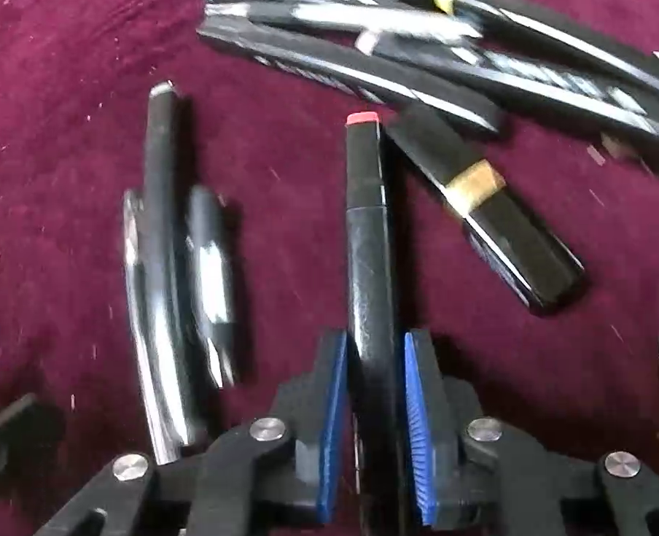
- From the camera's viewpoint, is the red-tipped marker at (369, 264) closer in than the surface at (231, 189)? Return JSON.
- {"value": true}
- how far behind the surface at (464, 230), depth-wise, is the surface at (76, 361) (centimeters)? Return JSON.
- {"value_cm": 3.4}
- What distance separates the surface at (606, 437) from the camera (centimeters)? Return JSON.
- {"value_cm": 10.1}
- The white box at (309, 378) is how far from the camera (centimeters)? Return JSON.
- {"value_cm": null}
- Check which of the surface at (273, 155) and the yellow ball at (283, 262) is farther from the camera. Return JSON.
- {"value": null}
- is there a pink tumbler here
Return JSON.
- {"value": false}
